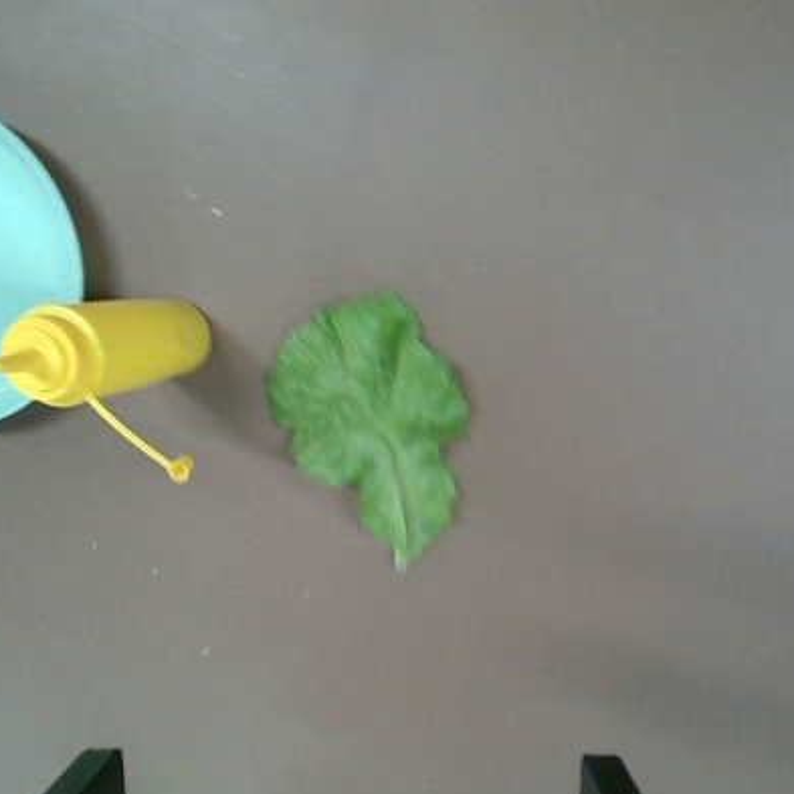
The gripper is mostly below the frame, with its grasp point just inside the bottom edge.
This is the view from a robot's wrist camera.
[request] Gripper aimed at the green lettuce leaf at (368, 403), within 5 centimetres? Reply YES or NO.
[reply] NO
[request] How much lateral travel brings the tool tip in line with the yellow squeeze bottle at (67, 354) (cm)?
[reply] left: 14.2 centimetres
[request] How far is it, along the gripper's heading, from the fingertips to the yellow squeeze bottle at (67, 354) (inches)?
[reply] 7.9 inches
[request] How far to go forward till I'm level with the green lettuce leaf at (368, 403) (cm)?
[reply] 32.2 centimetres
